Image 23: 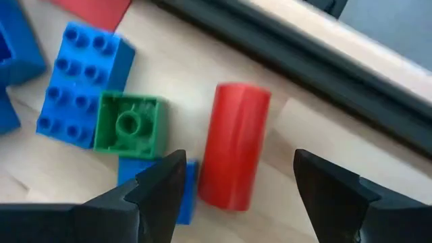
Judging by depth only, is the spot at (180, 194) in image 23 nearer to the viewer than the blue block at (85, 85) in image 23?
yes
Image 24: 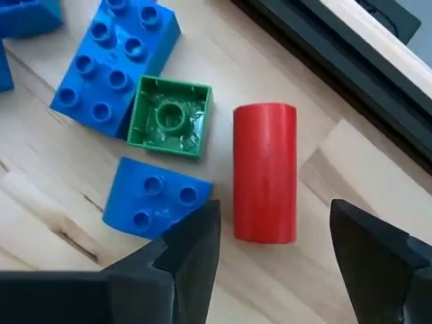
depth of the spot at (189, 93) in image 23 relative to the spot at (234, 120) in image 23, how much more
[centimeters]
Around 2.4 cm, I think.
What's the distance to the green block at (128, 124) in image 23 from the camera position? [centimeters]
It's roughly 11.5 cm from the lens.
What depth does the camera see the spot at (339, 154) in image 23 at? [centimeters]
Looks like 12.6 cm.
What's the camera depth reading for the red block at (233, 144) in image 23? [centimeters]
It's 10.8 cm away.
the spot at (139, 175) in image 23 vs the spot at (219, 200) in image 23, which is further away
That would be the spot at (219, 200) in image 23.
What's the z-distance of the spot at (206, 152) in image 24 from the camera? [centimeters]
Close to 15.0 cm.
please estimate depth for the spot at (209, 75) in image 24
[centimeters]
That's 15.2 cm.
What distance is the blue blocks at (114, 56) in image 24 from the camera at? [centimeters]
The blue blocks at (114, 56) in image 24 sits about 13.6 cm away.
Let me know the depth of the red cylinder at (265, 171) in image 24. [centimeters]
It's 12.2 cm away.
